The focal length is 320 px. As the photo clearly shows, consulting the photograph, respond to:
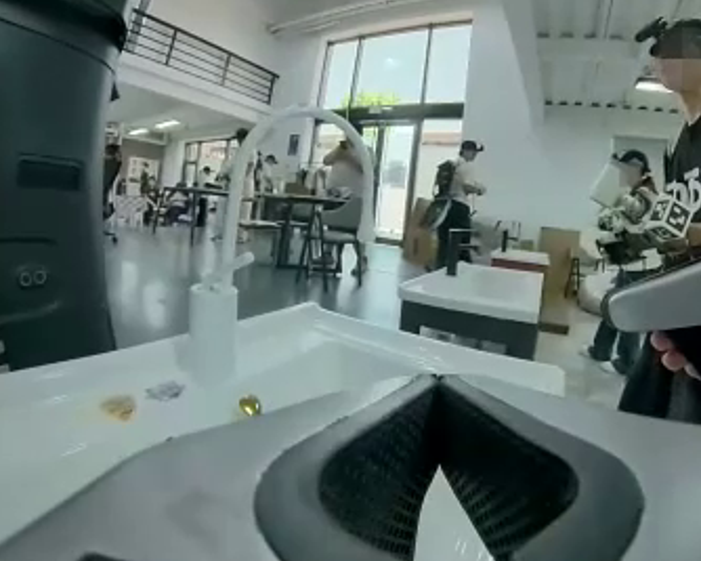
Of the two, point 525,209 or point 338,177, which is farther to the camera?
point 525,209

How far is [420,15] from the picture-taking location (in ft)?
14.121

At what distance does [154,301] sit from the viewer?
7.174 ft

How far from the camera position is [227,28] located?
488.3cm

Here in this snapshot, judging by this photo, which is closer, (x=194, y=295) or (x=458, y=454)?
(x=458, y=454)

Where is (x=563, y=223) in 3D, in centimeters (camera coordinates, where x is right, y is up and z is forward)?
(295.0, 72.1, 371.5)

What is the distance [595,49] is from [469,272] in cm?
278.9

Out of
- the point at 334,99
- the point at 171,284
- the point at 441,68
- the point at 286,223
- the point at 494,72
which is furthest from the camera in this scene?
the point at 334,99

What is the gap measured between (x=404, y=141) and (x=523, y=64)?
2.797 m

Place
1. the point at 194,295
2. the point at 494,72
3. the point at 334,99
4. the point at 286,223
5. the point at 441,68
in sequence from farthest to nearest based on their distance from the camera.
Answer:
the point at 334,99 > the point at 441,68 > the point at 494,72 > the point at 286,223 > the point at 194,295

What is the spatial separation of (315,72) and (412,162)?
9.888 ft

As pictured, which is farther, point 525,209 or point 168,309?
point 525,209

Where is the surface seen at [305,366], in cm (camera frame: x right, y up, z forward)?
(-6.9, -13.0, 49.1)

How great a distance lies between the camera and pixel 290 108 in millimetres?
362

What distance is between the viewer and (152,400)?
33.3 centimetres

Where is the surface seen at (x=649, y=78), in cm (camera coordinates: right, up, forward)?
(282.4, 188.6, 177.4)

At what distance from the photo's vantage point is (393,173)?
17.148 ft

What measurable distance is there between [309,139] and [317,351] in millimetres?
6340

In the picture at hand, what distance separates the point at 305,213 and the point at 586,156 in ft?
12.595

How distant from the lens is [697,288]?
0.332 ft

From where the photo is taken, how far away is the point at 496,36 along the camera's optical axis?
3.698 metres

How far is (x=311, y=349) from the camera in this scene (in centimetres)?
50.6

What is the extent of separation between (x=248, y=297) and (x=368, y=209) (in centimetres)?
219.4
